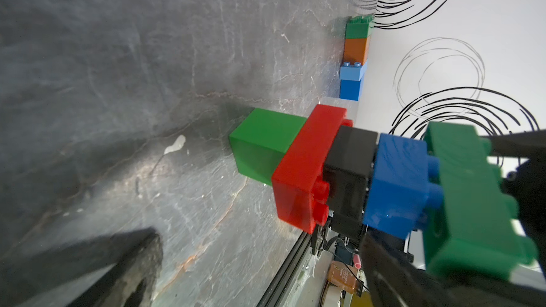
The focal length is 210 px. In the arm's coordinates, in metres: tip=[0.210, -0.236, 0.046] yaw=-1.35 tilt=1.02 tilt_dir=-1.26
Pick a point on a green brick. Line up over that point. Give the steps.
Green brick: at (260, 139)
Where the gripper would land: (198, 206)
Error right in the image ≈ 0.033 m
Error up in the image ≈ 0.028 m
Image right, in the arm's axes = (cos(yaw), sin(yaw)) = (cos(-1.35), sin(-1.35)) = (0.219, -0.976)
Image up, in the arm's axes = (-sin(yaw), cos(yaw)) = (0.976, 0.219)
Move = error right · image right + error up · image up = 0.033 · (0.219, -0.976) + 0.028 · (0.976, 0.219) = (0.035, -0.026) m
Goal = tip + move = (0.210, -0.236) + (0.035, -0.026) = (0.245, -0.262) m
Distance to move = √(0.035² + (-0.026)²) = 0.044 m
Lined up before the move (within 0.02 m)? 0.044 ≥ 0.02, so no
